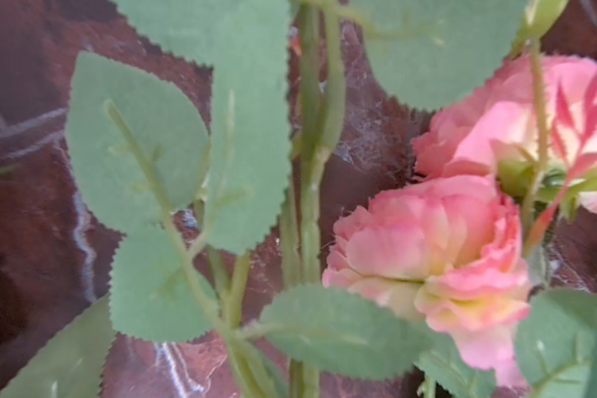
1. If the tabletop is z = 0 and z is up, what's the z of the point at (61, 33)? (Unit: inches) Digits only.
0.0
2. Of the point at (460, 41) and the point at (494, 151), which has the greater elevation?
point at (460, 41)
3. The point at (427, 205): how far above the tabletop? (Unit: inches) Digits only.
1.9
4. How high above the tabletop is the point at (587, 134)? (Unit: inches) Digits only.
2.4
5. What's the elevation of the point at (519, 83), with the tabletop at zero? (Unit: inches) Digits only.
1.9
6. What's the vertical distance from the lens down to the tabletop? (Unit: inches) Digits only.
6.1
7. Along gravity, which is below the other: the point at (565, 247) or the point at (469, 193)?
point at (565, 247)
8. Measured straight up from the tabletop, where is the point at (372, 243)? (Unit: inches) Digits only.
1.6
